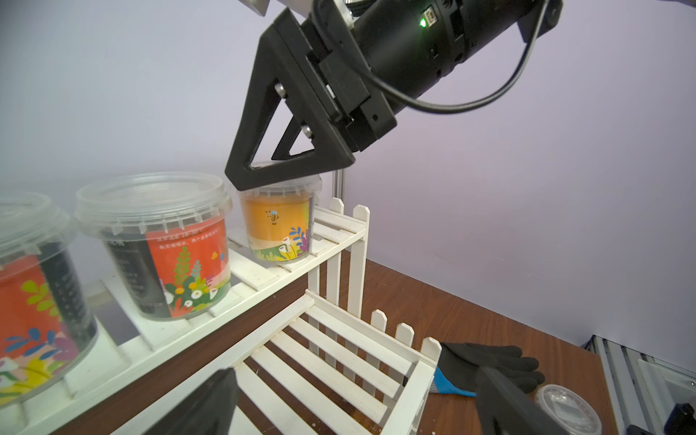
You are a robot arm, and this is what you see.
Prompt: Going 19 centimeters along the direction the fingers point: short of the seed container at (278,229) still?
Response: no

Prompt: What's the left-right separation from the fingertips to the seed container?
Response: left 5.3 centimeters

